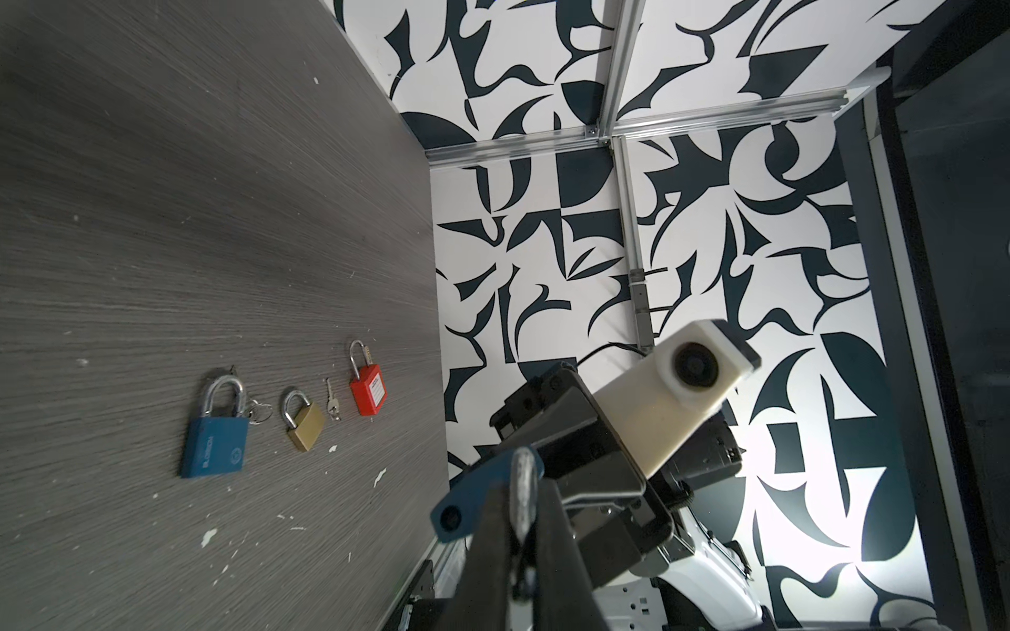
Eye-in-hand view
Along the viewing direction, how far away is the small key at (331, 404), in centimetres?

37.7 centimetres

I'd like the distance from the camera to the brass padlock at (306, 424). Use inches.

12.9 inches

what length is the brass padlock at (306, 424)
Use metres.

0.046 metres

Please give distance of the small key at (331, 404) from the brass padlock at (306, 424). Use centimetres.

5.0 centimetres

